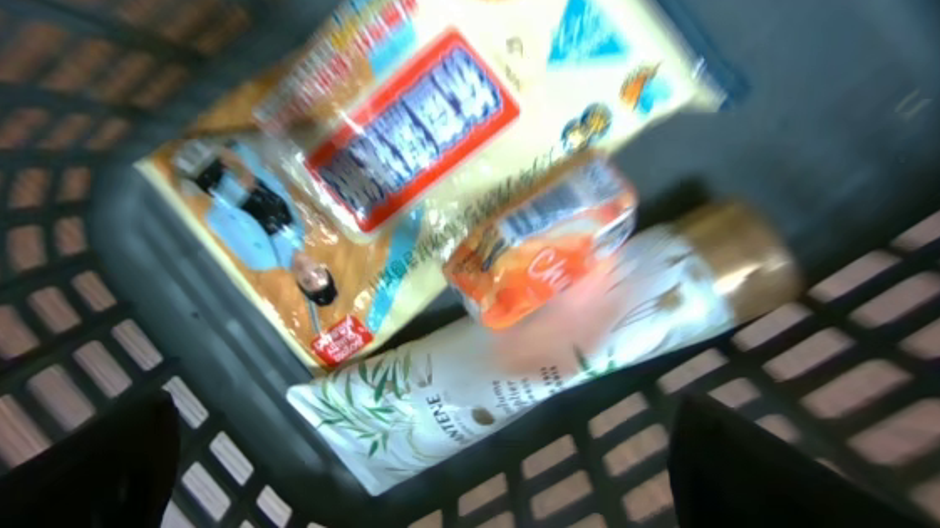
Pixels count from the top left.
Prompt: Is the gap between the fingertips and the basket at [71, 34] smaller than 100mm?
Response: no

